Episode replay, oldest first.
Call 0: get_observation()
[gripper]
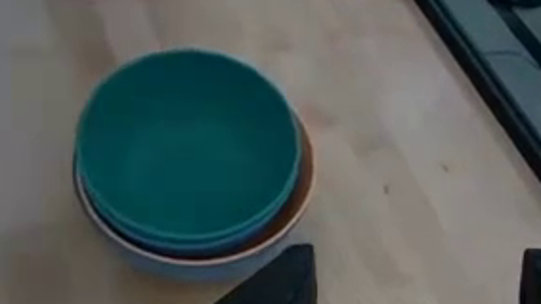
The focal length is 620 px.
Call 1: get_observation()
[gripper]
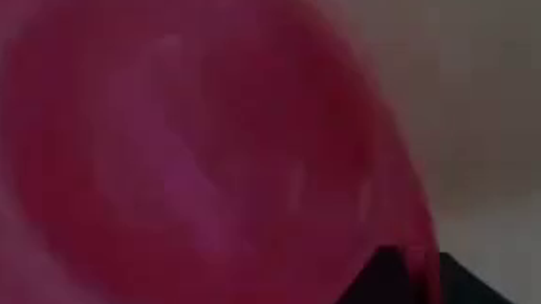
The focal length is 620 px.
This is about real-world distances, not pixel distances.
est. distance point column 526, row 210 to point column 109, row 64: 8.8 cm
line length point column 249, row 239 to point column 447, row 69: 5.4 cm
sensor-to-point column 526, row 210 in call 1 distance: 11.3 cm
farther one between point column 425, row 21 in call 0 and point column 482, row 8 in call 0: Point column 482, row 8 in call 0
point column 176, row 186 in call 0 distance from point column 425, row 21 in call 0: 38.0 cm
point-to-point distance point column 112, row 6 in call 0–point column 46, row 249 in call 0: 26.5 cm
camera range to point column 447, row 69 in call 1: 10.9 cm
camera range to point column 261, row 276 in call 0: 9.3 cm
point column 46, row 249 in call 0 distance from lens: 48.0 cm
